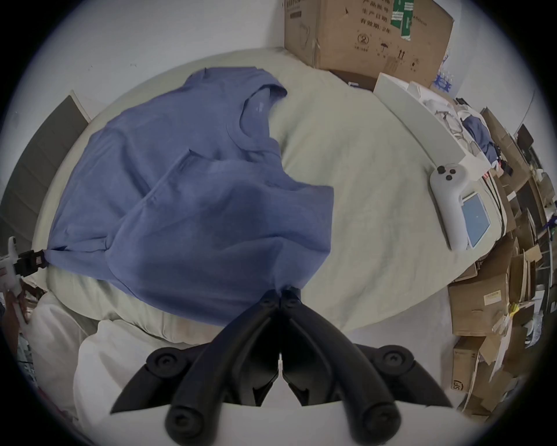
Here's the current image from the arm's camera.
(1) whats closer to the camera the surface at [267, 136] or the surface at [295, 197]
Solution: surface at [295, 197]
(2) More than 10 inches between the camera and the surface at [211, 220]?
Solution: no
(3) I wonder if the surface at [270, 148] is further away from the camera than the surface at [215, 285].
Solution: yes
(4) Could you estimate how far the surface at [400, 102] is from the camera? (Unit: inches)
Solution: 8.4
(5) How long would a straight line from the surface at [270, 148] to the surface at [211, 220] be? (Unit: inches)
Solution: 3.9
(6) the camera and the surface at [253, 259] more than 3 inches apart?
Solution: yes
(7) Distance between the surface at [253, 259] and the surface at [295, 197] please
(Unit: inches)
Solution: 2.3
